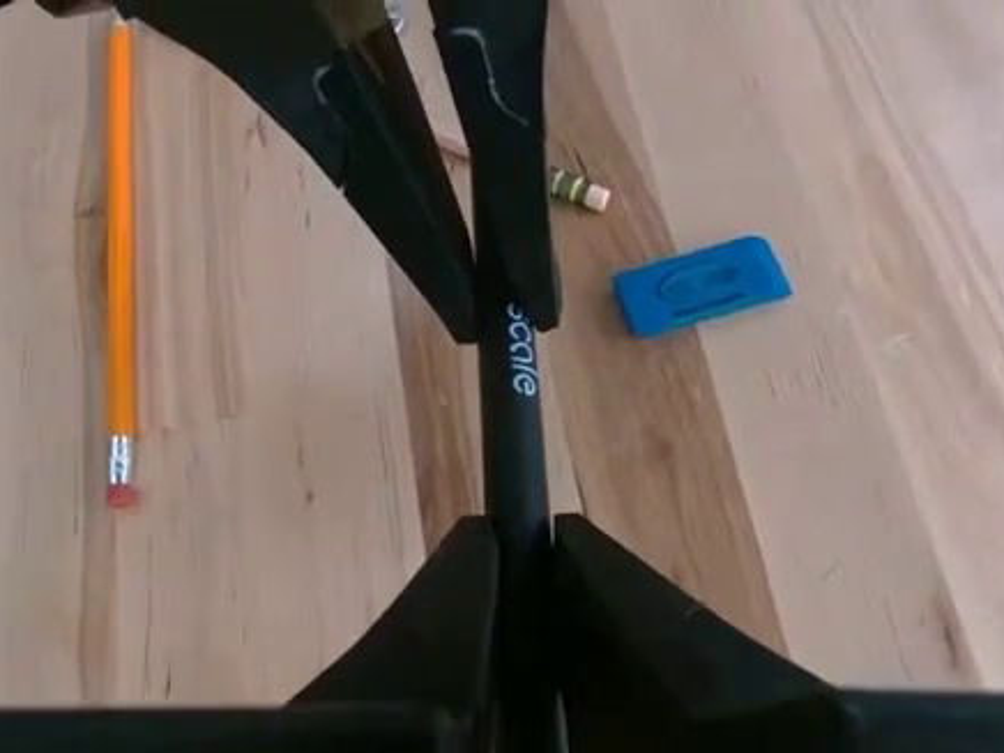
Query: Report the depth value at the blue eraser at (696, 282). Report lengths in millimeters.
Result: 215
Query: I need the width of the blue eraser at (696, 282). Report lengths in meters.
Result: 0.021
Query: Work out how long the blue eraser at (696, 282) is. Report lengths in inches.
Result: 1.9
